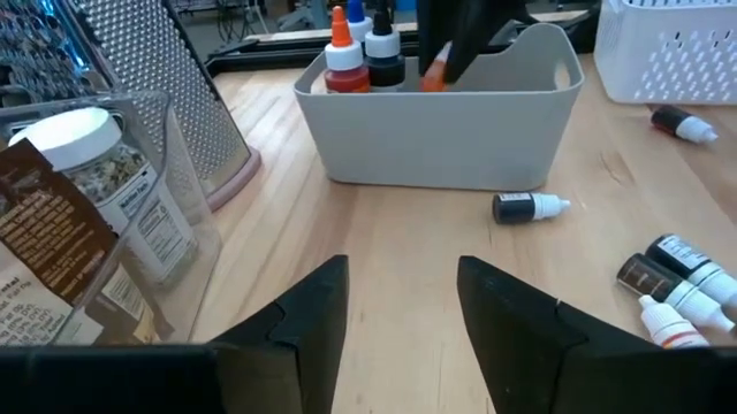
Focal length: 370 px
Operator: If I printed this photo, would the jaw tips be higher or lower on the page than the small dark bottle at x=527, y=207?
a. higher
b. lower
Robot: b.
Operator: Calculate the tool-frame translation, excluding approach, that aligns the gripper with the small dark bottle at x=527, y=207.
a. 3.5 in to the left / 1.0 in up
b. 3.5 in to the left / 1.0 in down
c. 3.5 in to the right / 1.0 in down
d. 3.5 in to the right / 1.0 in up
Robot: c.
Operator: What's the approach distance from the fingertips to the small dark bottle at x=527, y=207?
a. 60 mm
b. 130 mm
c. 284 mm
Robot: b.
